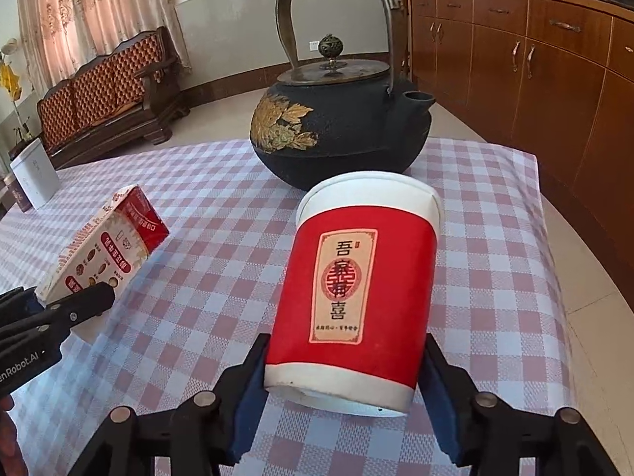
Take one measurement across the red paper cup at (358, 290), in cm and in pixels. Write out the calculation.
True span ~ 5.1 cm
Edge pixels: (285, 276), (428, 305)
Apparent span = sqrt((428 - 285)**2 + (305 - 276)**2) = 146 px
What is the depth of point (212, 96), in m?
2.122
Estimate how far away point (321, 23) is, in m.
1.838
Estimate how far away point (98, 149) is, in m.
1.514
